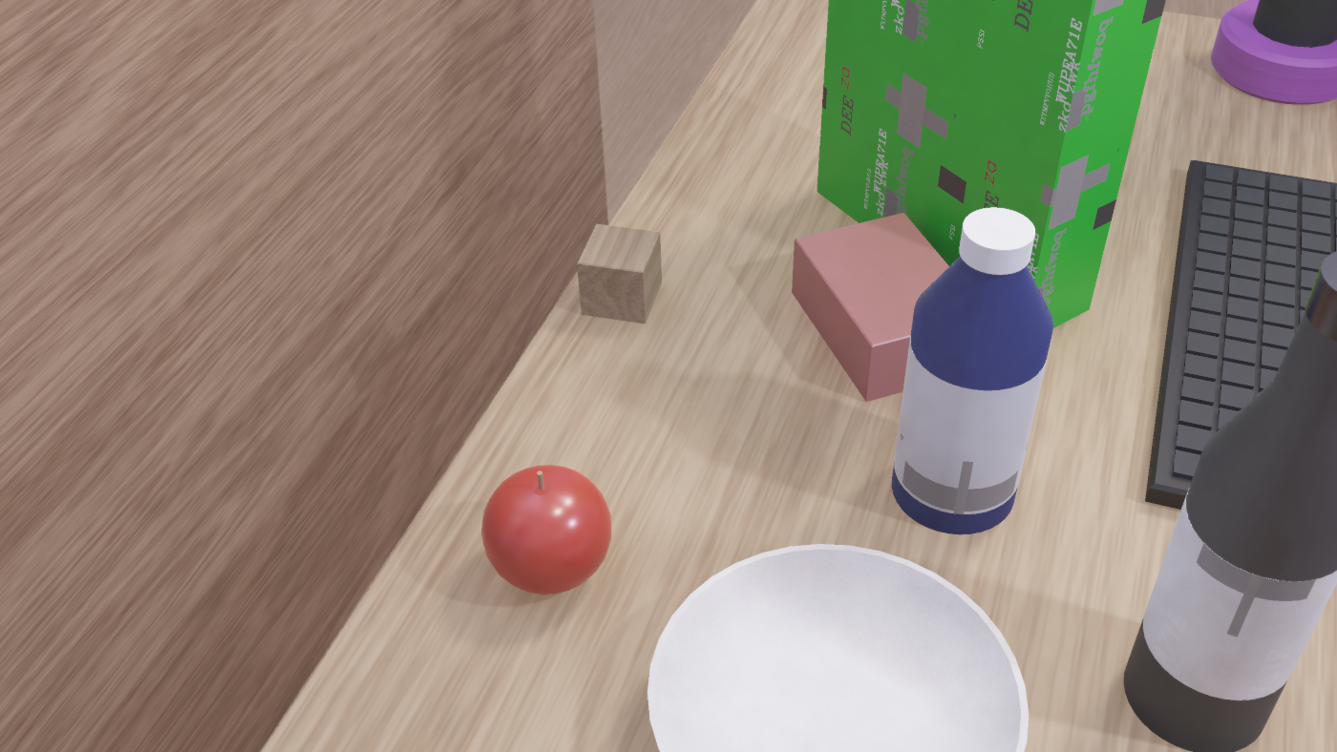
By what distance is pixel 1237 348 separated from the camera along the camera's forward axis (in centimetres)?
71.9

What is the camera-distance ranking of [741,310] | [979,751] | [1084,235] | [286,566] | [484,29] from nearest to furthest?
[979,751]
[1084,235]
[741,310]
[286,566]
[484,29]

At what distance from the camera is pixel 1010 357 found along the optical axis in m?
0.574

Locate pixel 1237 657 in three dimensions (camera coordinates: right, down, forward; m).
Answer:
(0.219, 0.108, 0.514)

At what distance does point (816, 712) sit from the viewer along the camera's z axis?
57.4cm

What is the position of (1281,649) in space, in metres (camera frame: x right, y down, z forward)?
(0.234, 0.105, 0.510)

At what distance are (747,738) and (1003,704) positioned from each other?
0.352 feet

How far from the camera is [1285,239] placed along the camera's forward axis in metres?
0.789

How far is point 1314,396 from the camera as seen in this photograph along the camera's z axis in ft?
1.456

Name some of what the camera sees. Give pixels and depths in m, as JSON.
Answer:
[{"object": "bottle", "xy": [972, 380], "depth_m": 0.582}]

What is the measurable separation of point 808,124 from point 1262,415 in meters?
0.510

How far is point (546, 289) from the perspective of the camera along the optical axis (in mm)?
1264

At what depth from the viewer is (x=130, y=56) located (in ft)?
2.178

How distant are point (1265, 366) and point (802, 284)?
252 mm

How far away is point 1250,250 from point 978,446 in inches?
11.22

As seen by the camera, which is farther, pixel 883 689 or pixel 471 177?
pixel 471 177

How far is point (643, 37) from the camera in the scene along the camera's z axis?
7.742 ft

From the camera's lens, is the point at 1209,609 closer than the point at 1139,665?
Yes
